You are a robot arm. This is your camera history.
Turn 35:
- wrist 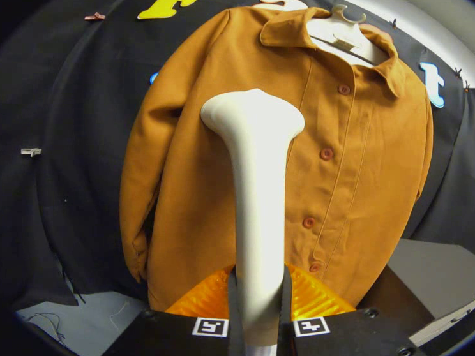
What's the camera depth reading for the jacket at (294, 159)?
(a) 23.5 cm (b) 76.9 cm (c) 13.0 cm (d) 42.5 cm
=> (a)
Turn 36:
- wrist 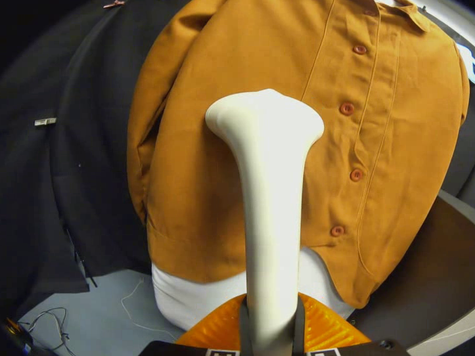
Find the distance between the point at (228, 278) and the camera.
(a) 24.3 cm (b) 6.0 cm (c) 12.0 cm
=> (a)
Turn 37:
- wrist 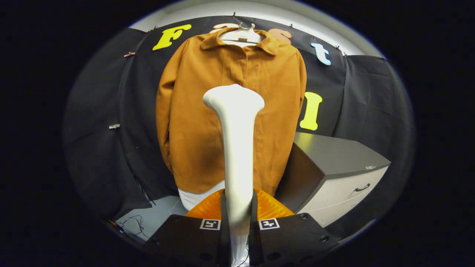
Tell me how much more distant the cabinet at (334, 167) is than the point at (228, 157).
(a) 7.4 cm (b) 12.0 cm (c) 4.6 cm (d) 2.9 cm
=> (a)
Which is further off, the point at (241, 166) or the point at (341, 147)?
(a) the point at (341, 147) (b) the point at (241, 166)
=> (a)
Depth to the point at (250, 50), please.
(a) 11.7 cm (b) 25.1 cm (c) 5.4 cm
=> (b)
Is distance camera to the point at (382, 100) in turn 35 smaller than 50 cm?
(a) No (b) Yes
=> (b)
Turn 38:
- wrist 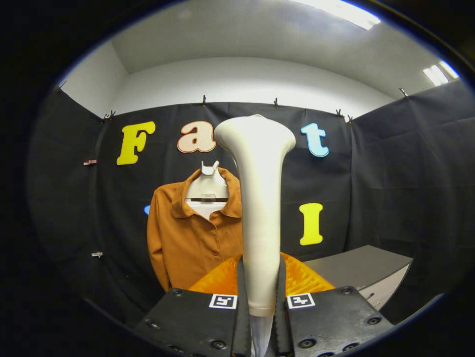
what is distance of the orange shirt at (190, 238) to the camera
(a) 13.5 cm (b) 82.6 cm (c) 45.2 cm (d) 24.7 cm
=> (c)
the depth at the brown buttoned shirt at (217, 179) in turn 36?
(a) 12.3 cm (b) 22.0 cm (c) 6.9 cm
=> (b)
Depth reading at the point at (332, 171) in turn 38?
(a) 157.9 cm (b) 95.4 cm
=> (b)
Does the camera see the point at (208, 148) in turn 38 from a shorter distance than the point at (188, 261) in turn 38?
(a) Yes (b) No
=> (b)
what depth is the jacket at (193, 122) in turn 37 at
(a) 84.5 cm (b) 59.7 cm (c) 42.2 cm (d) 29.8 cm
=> (d)
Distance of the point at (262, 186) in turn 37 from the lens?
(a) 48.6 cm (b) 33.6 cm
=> (b)
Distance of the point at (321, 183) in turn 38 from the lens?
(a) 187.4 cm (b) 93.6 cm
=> (b)
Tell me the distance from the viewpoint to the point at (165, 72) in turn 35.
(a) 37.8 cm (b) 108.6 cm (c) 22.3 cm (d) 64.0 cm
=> (c)
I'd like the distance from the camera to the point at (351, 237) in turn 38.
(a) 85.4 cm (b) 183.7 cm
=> (a)
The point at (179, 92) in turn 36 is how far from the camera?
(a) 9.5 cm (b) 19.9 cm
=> (b)
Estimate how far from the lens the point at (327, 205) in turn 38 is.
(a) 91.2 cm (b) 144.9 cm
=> (a)
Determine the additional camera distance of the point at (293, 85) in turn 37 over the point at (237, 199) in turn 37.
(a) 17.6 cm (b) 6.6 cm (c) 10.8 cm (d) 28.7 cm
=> (a)
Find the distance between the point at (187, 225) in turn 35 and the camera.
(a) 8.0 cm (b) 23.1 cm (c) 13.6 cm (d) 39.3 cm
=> (b)
